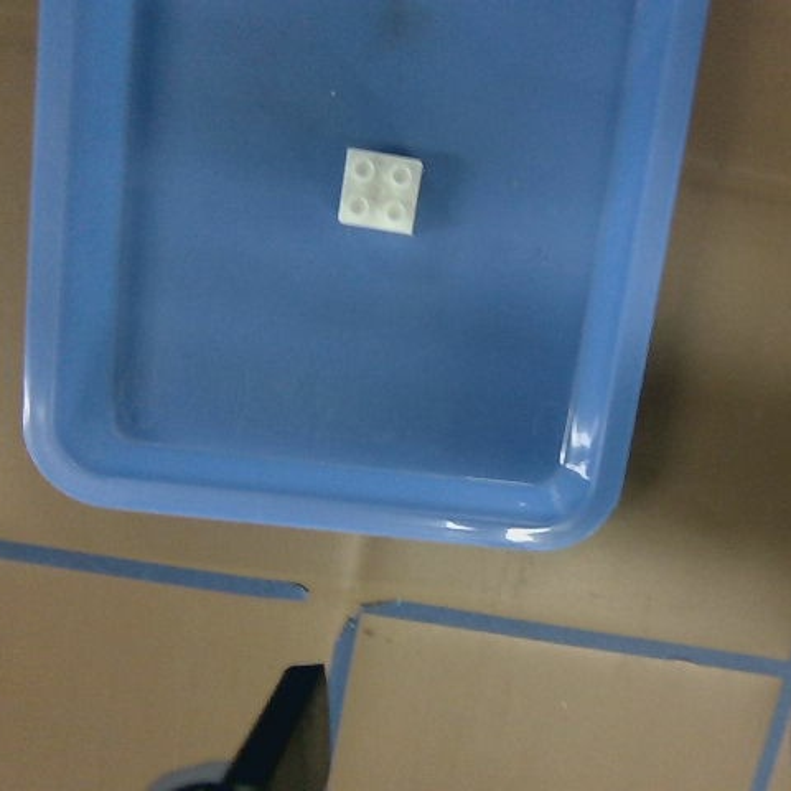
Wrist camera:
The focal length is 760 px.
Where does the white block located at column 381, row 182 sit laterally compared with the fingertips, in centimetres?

7.0 centimetres to the left

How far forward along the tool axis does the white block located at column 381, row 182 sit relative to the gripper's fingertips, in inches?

Roughly 8.2 inches

